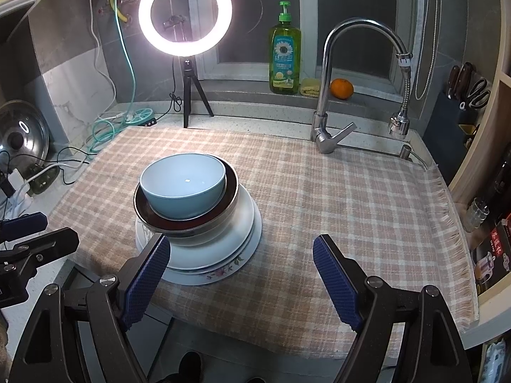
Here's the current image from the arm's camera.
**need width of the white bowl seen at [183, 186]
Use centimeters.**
Around 10.1 cm across.

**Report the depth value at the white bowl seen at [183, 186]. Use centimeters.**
28.1 cm, roughly.

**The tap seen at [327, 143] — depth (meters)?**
I'd estimate 0.458 m.

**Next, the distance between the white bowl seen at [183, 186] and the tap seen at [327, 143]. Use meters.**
About 0.333 m.

